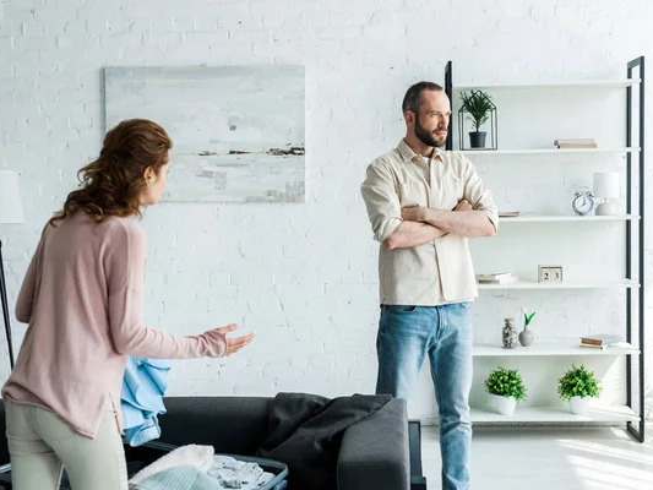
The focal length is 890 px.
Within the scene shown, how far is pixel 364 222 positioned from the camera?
511 centimetres

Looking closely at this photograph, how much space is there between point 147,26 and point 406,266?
2.57 m

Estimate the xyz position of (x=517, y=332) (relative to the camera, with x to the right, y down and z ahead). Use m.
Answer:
(1.08, 0.50, 5.04)

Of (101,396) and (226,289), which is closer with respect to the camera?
(101,396)

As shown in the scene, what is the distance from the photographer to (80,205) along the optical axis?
1988 millimetres

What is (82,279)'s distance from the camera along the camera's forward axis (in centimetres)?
195

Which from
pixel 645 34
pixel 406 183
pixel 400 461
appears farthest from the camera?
pixel 645 34

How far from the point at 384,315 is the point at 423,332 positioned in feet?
0.58

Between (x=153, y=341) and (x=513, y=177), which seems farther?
(x=513, y=177)

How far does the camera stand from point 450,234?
3.42 metres

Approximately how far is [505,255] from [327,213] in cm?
105

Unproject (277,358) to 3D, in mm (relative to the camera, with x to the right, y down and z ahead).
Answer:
(-285, 659, 5146)

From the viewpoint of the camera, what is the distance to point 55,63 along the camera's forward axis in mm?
5121

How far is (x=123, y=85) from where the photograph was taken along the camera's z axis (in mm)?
5085

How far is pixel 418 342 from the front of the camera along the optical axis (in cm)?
332

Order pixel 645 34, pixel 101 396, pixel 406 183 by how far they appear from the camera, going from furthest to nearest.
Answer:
pixel 645 34, pixel 406 183, pixel 101 396

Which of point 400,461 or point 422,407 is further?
point 422,407

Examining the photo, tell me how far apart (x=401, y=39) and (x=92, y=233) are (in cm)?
340

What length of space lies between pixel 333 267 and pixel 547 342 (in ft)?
4.26

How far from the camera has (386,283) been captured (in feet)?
11.1

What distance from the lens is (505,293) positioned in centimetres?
511

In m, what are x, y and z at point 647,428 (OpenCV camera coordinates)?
(1.81, 1.04, 5.02)

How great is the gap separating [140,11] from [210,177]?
3.39ft
